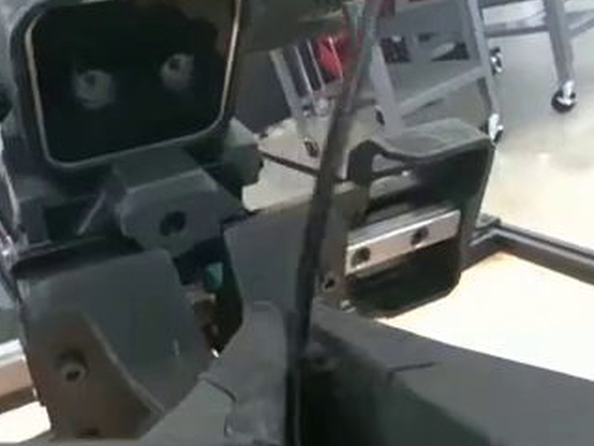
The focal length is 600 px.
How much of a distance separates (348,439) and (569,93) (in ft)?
12.466

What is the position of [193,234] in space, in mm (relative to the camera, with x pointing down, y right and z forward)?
(3, -24, 137)

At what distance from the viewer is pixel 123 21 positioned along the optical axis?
11.5 cm

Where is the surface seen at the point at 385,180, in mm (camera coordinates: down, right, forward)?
(-12, 24, 174)

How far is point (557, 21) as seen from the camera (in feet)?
11.366

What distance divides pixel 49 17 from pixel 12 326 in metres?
0.069

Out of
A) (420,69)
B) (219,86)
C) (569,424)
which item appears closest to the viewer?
(569,424)

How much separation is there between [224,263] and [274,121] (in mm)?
4685

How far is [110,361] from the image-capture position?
0.365ft

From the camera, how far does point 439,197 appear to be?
0.178 meters

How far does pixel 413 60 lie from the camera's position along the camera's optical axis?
392.2 cm

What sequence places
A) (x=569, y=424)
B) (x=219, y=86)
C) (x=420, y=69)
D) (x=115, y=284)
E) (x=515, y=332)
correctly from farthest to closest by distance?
1. (x=420, y=69)
2. (x=515, y=332)
3. (x=219, y=86)
4. (x=115, y=284)
5. (x=569, y=424)

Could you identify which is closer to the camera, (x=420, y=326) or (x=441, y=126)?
(x=441, y=126)

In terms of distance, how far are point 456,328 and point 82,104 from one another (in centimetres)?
46.5

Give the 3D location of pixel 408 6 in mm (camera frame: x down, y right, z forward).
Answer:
(-1330, 666, 3765)

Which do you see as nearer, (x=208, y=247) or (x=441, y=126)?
(x=208, y=247)

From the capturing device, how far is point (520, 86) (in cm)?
406.5

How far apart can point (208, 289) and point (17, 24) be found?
0.072m

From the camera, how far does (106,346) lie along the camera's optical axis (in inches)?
4.29

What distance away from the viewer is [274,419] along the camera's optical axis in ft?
0.213

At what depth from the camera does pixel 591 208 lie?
2430mm

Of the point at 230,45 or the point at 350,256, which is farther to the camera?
the point at 350,256

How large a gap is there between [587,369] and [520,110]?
3.523 metres
